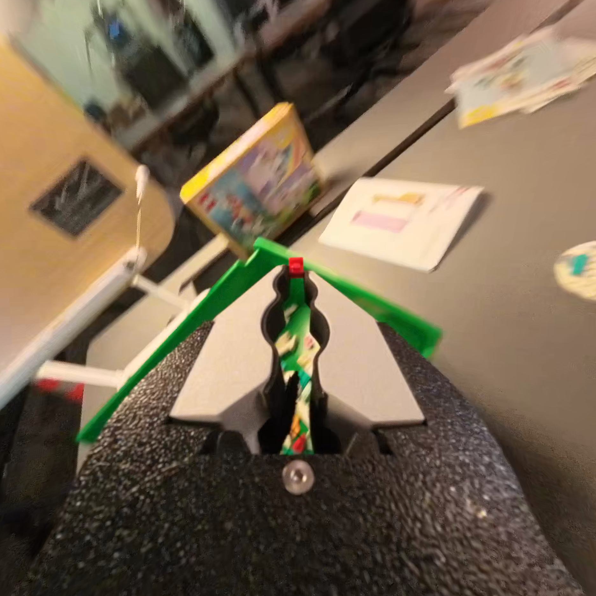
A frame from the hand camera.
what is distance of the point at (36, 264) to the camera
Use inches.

around 9.3in

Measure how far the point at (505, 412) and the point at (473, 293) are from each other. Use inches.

around 4.4in

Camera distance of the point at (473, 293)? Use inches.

around 10.3in

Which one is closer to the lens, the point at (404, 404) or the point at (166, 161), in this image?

the point at (404, 404)

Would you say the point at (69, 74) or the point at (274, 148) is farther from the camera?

the point at (69, 74)

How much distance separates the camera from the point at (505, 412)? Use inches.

around 8.1in

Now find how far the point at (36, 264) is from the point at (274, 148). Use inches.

around 12.0in

